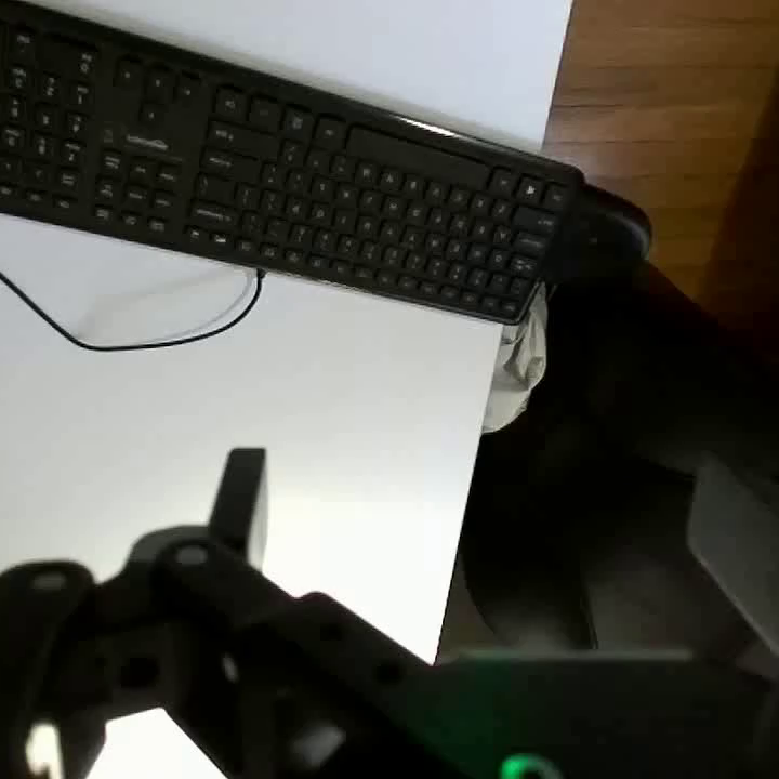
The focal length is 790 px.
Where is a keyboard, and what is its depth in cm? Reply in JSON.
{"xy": [126, 139], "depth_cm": 53.2}
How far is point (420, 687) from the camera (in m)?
0.08
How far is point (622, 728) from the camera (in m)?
0.09
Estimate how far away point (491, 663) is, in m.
0.10
